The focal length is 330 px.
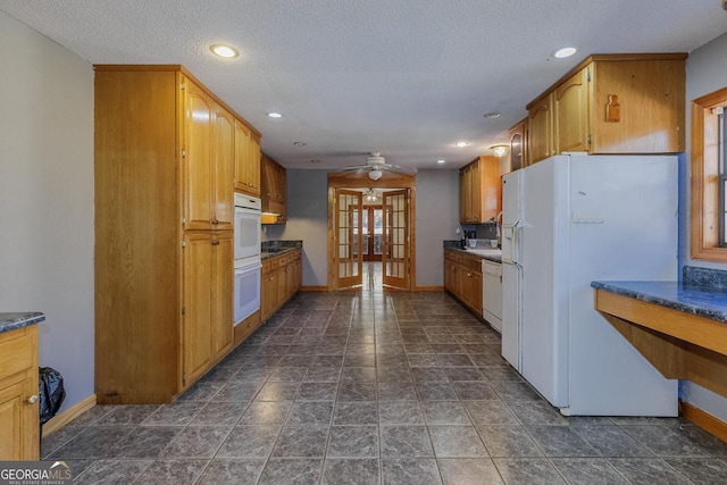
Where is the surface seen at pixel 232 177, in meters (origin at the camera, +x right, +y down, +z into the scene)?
(-1.22, -0.60, 3.09)

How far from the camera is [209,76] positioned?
2.48m

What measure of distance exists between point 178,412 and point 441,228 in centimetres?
522

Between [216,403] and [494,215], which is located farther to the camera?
[494,215]

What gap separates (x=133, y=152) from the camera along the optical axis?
7.56ft

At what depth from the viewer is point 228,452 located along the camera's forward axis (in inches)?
71.2

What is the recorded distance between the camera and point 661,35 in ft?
6.53

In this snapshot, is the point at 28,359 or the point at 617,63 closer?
the point at 28,359

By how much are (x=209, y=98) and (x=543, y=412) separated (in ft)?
11.1

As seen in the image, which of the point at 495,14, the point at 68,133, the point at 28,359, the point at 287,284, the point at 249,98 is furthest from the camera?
the point at 287,284

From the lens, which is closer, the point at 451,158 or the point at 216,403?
the point at 216,403

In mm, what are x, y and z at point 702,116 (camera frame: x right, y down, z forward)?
(2151, -800, 2111)

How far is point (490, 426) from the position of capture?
2.04 m

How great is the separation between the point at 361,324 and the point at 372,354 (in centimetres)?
105

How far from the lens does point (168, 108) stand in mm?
2303

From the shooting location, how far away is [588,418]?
84.1 inches

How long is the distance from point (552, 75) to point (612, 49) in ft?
1.28

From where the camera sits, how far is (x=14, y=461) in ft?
4.08

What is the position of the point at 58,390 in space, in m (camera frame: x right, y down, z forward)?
(-1.62, 0.78, 1.77)

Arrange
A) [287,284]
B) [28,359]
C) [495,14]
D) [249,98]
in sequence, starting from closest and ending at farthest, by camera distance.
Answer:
[28,359] < [495,14] < [249,98] < [287,284]

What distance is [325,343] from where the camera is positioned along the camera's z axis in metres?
3.53

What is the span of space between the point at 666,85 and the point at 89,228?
4.00 m

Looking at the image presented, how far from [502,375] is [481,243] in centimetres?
338
